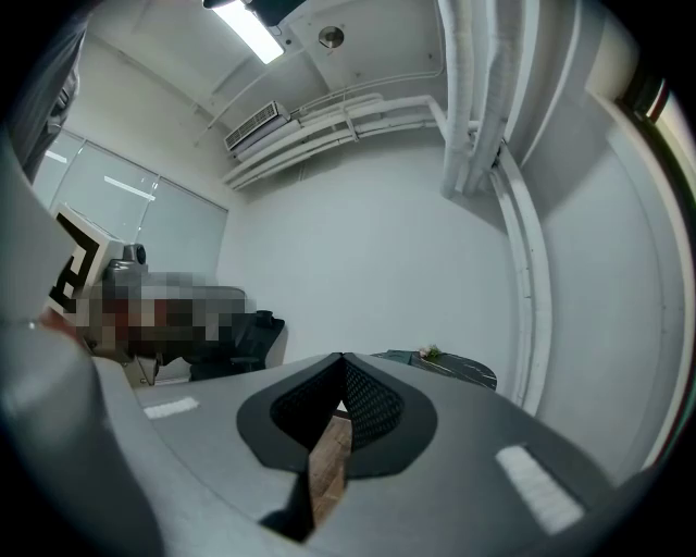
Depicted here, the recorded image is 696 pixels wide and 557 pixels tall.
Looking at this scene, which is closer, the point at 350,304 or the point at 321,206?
the point at 350,304

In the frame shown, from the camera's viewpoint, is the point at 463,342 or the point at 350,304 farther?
the point at 350,304

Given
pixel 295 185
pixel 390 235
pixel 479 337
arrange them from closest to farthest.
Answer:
pixel 479 337 → pixel 390 235 → pixel 295 185

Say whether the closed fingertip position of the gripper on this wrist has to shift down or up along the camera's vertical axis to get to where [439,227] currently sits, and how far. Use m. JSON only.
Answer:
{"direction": "up", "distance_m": 0.431}

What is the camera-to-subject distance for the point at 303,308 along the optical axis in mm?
1524

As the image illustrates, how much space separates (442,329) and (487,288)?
45.0cm

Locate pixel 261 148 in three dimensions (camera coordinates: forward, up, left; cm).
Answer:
(150.0, 146.7, 98.0)

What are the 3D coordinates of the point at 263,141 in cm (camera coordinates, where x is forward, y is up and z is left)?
(143.0, 149.5, 92.6)

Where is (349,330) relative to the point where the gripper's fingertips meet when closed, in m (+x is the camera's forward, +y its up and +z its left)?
(1.214, -0.402, -0.034)

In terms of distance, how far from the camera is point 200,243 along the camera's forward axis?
1.624m

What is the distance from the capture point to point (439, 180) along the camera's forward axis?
123.3 cm

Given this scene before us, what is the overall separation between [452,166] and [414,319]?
110.8 cm

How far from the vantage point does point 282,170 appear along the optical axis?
209.4 cm

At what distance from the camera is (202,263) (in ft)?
5.450

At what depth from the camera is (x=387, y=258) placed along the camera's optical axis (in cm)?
130.2

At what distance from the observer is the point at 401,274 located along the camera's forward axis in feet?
4.064

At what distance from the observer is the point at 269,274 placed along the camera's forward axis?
69.95 inches

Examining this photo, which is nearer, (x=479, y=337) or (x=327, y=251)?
(x=479, y=337)

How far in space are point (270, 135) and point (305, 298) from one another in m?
1.807

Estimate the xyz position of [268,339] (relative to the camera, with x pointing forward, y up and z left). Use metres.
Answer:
(1.411, -0.612, 0.739)

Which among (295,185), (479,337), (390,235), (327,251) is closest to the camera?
(479,337)

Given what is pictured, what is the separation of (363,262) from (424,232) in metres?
0.558

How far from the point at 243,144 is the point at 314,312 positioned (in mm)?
2125

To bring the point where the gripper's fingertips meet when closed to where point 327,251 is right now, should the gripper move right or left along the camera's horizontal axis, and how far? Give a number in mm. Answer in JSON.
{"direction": "left", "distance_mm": 167}

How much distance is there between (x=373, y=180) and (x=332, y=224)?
609 millimetres

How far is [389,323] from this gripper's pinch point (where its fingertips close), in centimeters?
119.7

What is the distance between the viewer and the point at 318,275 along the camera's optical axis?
1.524 meters
